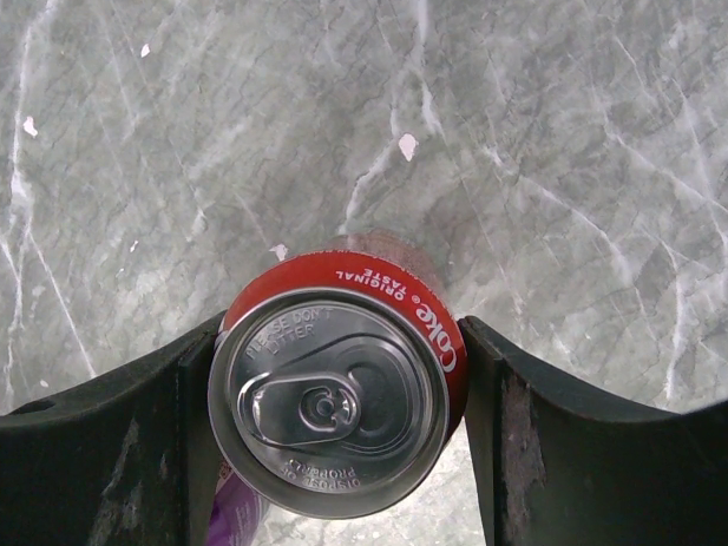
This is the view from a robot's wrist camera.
Operator: Distance, the red Coke can @ (330,400) to the spot at pixel (631,218)?
Robot: 153 millimetres
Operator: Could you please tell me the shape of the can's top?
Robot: It is round.
Operator: Estimate the distance between the camera and the spot at pixel (165,464).
Robot: 79 millimetres
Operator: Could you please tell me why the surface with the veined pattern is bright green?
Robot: It's actually grey, with whitish veins.
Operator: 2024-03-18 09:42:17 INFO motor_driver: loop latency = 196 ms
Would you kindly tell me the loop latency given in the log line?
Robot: 196 ms
Operator: Which one is closer up, the spot at pixel (631,218) or the red Coke can @ (330,400)?
Robot: The red Coke can @ (330,400)
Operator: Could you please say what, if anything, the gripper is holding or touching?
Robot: The gripper appears to be holding a drink can between its two dark fingers.
Operator: What depth does the camera see the spot at pixel (339,130) at?
Robot: 207 millimetres
